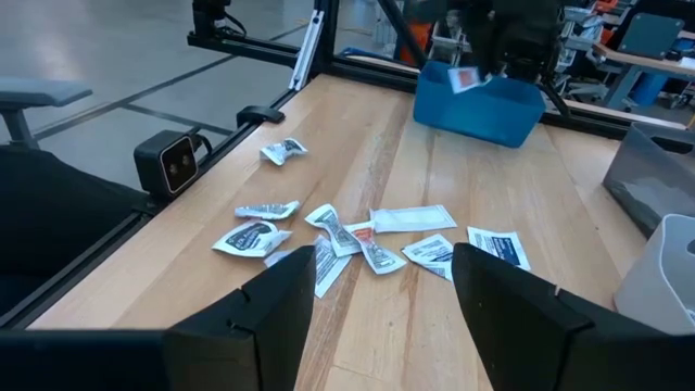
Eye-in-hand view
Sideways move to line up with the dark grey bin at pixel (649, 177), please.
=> right: 0.324m
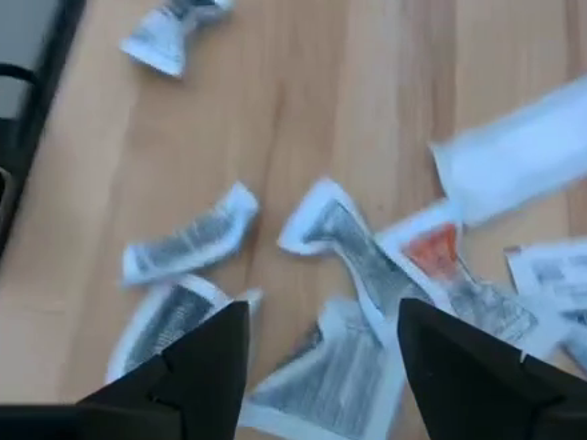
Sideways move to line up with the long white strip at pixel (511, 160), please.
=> right: 0.073m
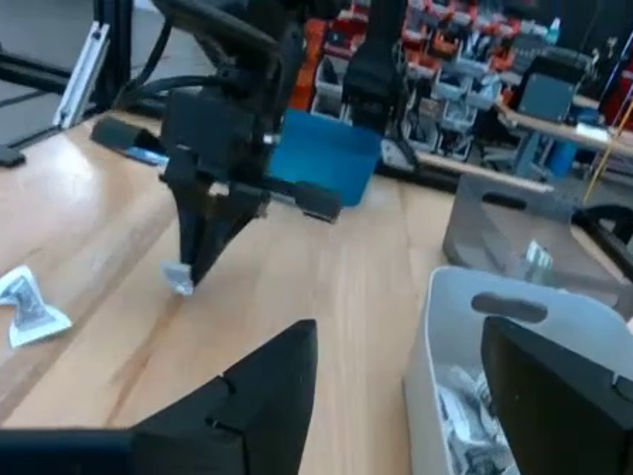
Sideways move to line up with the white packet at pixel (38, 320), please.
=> left: 0.205m
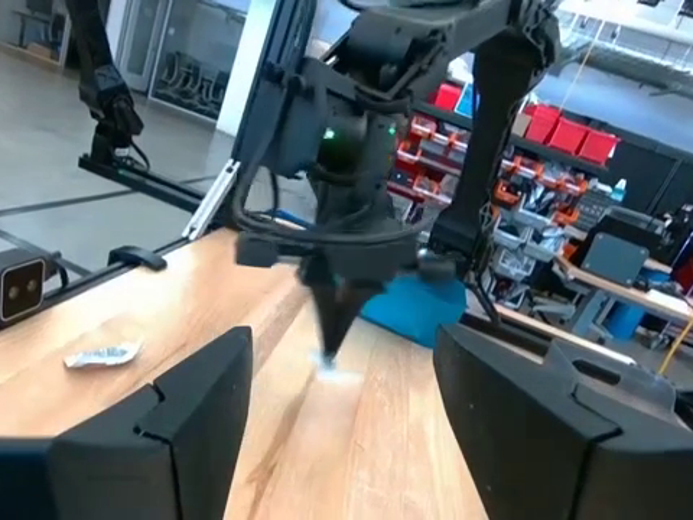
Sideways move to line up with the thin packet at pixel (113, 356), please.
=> left: 0.157m
